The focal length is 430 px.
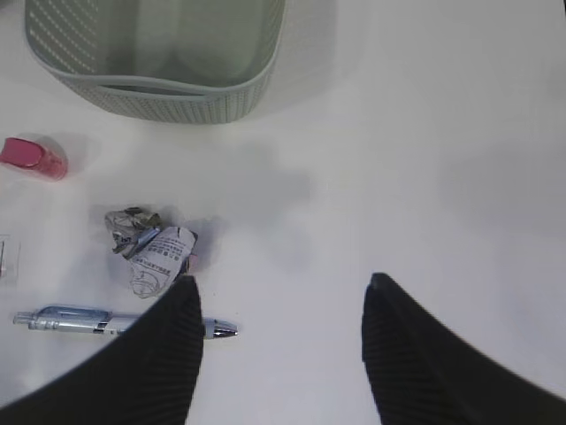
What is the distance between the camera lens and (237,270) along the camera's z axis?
0.319 metres

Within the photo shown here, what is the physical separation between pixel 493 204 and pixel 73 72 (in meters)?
0.325

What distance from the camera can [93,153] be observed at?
12.95 inches

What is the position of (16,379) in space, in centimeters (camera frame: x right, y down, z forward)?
(-17.9, 12.2, 29.2)

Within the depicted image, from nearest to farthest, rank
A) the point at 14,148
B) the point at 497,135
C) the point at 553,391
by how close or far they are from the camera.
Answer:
1. the point at 14,148
2. the point at 553,391
3. the point at 497,135

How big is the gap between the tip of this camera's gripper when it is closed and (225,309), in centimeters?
20.4

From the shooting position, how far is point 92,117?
0.335 m

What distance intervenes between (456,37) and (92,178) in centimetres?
31.9

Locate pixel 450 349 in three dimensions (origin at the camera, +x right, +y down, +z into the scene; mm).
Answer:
(31, 28, 81)

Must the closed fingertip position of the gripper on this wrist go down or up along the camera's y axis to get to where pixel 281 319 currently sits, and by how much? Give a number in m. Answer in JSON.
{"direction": "down", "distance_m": 0.063}

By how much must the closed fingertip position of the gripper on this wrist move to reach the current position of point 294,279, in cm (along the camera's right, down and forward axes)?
(0.9, 3.6, 20.0)

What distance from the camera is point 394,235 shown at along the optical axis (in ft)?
1.097

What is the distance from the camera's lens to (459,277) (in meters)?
0.332

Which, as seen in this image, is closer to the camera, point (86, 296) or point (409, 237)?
point (86, 296)

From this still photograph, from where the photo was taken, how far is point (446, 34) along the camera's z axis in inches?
14.75

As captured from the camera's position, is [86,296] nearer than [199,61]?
Yes

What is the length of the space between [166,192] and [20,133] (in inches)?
4.62

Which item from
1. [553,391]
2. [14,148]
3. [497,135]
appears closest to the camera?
[14,148]

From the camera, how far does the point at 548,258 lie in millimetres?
341

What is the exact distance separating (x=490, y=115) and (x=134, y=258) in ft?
0.983

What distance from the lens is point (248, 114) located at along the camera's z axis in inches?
13.61

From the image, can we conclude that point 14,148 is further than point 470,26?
No

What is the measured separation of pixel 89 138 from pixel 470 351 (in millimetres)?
318

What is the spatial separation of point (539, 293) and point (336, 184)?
17.5cm

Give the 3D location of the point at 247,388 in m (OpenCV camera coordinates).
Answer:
(-0.026, 0.133, 0.303)

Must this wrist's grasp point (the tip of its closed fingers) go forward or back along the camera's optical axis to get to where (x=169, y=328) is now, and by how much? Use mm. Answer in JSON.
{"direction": "back", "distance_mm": 33}

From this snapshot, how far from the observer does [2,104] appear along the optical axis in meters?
0.331
